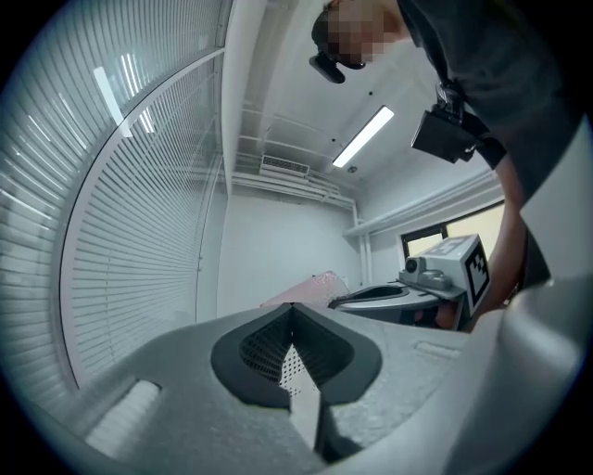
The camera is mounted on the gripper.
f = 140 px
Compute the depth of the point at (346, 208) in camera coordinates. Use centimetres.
331.7 centimetres from the camera.
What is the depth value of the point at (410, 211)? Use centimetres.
Looks like 196.5 centimetres.
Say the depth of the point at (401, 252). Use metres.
2.496 metres.
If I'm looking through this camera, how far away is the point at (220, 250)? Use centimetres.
Close to 217.5 centimetres.
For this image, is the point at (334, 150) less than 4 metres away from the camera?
yes
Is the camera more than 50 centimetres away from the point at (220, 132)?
yes
